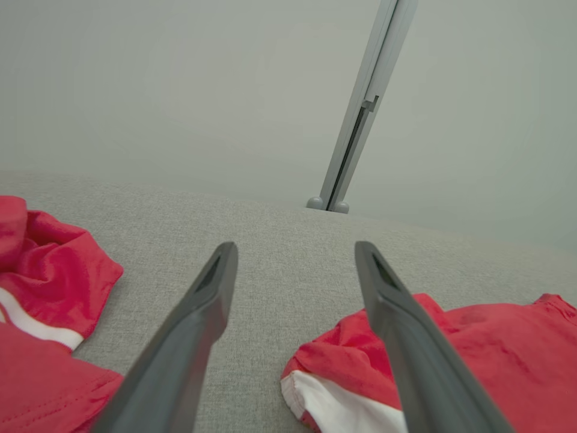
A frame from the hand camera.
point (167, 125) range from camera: 630 mm
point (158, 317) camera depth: 200 mm
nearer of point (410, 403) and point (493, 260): Point (410, 403)
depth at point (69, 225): 215 mm
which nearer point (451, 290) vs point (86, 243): Point (86, 243)
